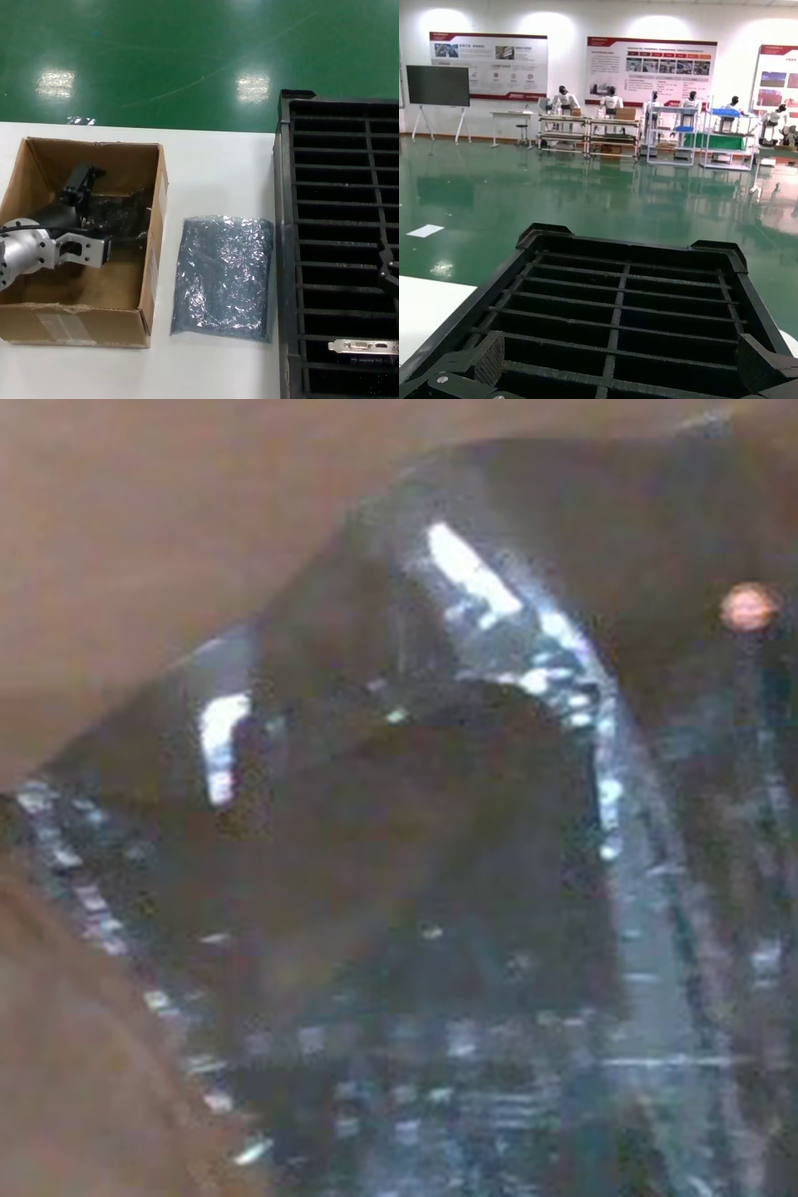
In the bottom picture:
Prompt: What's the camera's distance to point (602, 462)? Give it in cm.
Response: 15.6 cm

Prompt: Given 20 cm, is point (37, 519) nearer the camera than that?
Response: Yes

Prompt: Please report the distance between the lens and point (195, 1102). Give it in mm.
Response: 261 mm

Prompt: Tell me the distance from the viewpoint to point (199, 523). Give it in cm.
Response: 15.5 cm

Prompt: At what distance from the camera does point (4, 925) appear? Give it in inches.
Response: 9.5 in

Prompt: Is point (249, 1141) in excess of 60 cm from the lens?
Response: No

